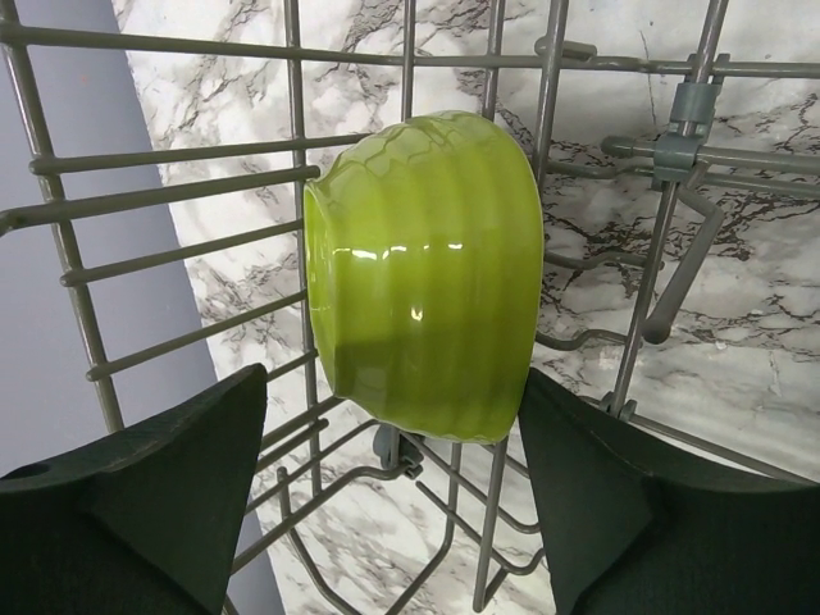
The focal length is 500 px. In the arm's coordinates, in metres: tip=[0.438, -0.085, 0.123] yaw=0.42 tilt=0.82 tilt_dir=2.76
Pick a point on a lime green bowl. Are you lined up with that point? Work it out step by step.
Lime green bowl: pixel (426, 227)
Going straight down, the gripper lands at: (391, 377)
Error right in the image ≈ 0.018 m
Error up in the image ≈ 0.048 m
Image right, in the arm's axes = (cos(yaw), sin(yaw)) = (cos(0.42), sin(0.42)) = (0.913, 0.408)
Image up, in the arm's axes = (-sin(yaw), cos(yaw)) = (-0.408, 0.913)
Move = error right * image right + error up * image up = 0.018 * (0.913, 0.408) + 0.048 * (-0.408, 0.913) = (-0.003, 0.051) m
Target = tip + move = (0.438, -0.085) + (-0.003, 0.051) = (0.435, -0.034) m
Distance to move = sqrt((-0.003)^2 + 0.051^2) = 0.051 m
Lined up (within 0.02 m)? 0.051 >= 0.02, so no
